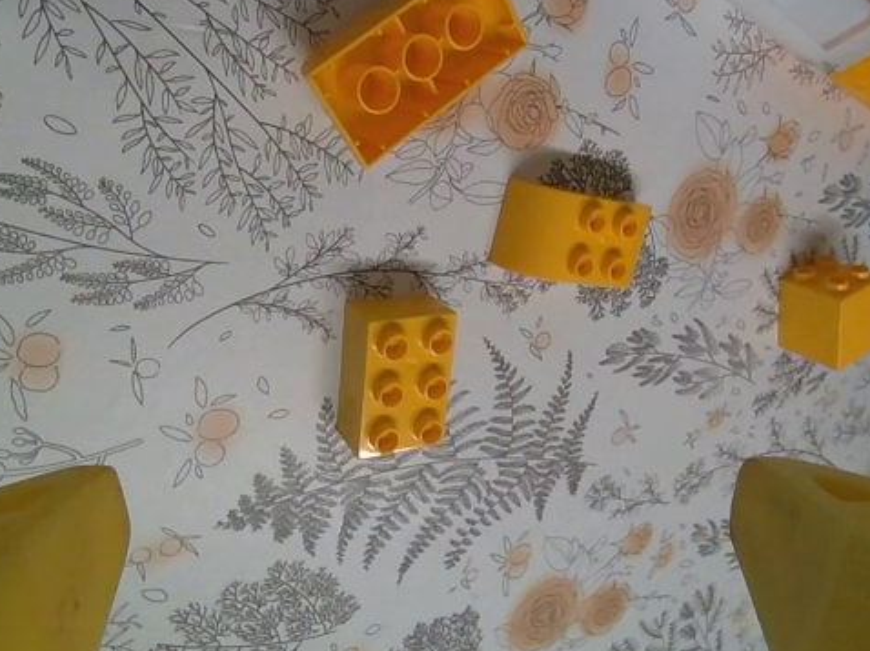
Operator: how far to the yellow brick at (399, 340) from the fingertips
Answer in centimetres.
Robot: roughly 12.8 cm
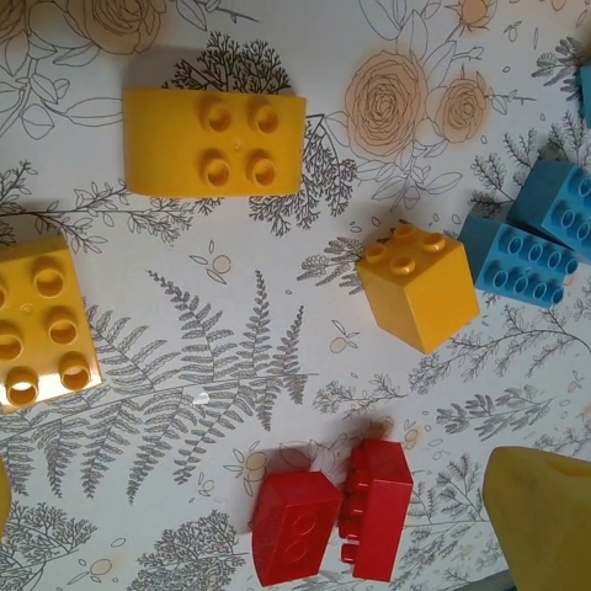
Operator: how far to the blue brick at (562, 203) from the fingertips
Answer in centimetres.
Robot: roughly 21.4 cm
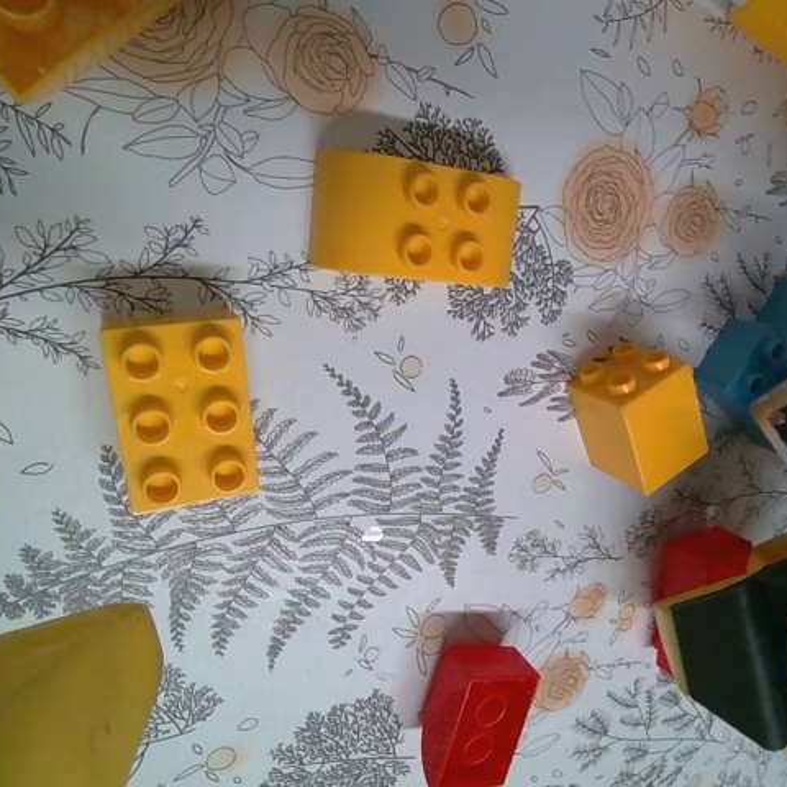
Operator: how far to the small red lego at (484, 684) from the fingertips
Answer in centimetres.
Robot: roughly 14.8 cm
